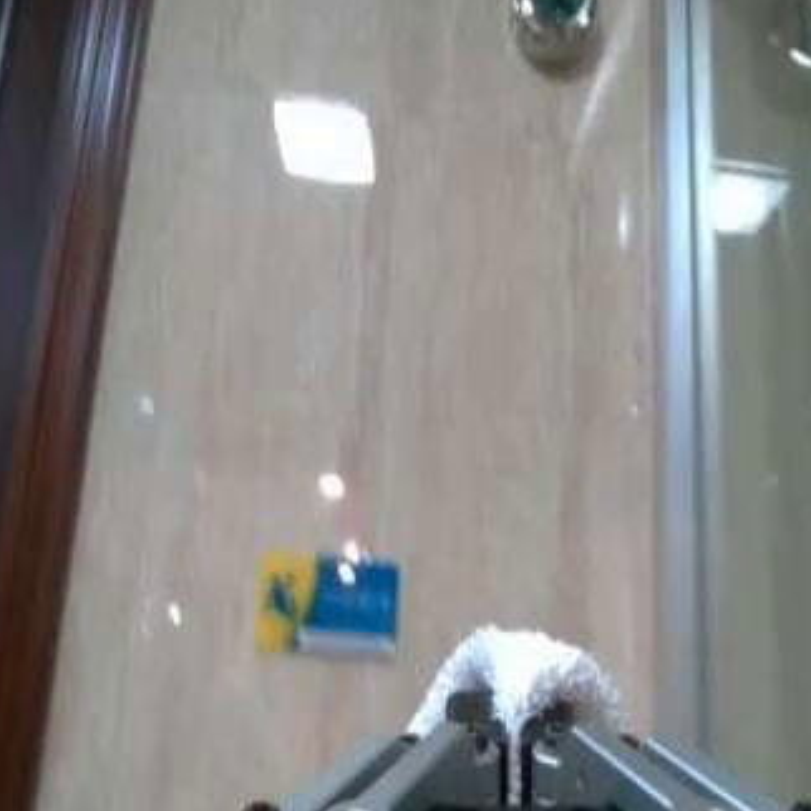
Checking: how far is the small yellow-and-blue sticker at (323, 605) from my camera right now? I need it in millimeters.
677
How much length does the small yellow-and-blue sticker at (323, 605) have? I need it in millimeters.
111
